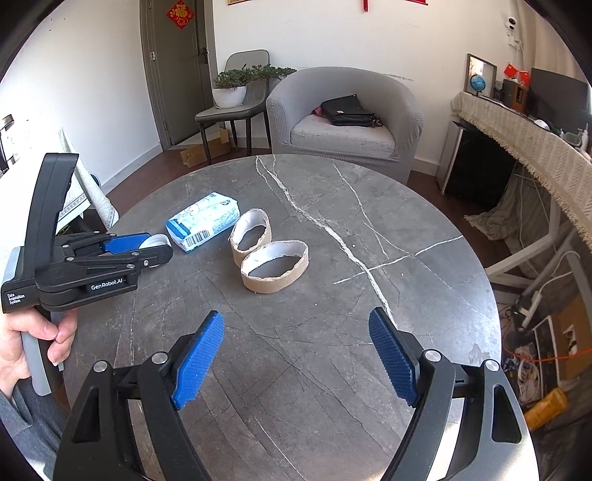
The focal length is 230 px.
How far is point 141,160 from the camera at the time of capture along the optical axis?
69.16 inches

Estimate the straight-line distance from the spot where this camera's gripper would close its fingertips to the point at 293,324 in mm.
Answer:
39

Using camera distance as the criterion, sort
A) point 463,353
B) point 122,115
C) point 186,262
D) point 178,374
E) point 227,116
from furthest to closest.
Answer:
1. point 122,115
2. point 227,116
3. point 186,262
4. point 463,353
5. point 178,374

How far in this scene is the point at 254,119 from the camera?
1539 mm

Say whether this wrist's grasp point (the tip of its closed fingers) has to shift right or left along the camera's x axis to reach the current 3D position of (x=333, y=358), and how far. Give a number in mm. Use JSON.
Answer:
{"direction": "right", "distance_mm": 25}

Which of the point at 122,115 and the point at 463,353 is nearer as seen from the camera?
the point at 463,353

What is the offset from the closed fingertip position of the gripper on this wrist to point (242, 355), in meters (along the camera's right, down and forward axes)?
(-0.039, 0.039, 0.017)

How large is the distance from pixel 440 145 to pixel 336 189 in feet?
4.907

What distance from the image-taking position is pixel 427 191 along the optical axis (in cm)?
125.6

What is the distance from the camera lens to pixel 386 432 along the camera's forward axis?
10.2cm

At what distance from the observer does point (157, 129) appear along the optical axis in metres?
1.800

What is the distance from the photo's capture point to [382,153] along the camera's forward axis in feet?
2.935

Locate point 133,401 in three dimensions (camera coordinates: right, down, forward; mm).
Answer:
(-124, 117, 110)

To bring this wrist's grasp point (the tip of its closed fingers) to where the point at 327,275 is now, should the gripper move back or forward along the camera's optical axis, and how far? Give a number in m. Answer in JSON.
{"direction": "forward", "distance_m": 0.065}

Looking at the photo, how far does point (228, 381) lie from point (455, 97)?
1.743 metres

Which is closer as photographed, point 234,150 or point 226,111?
point 226,111

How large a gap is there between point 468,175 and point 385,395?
4.892 feet

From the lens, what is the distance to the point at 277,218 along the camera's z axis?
0.816 feet

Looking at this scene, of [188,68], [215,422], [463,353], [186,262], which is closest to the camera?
[215,422]

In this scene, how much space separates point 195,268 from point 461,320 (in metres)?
0.250

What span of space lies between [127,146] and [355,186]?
7.414 ft

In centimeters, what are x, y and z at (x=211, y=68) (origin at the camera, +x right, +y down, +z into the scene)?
(-65.6, -141.9, 126.7)

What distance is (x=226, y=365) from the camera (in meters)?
0.140

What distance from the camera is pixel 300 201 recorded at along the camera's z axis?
0.270 meters

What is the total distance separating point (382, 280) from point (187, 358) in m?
0.165

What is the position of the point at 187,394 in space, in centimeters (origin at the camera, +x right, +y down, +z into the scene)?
(-3.9, 5.3, 6.3)
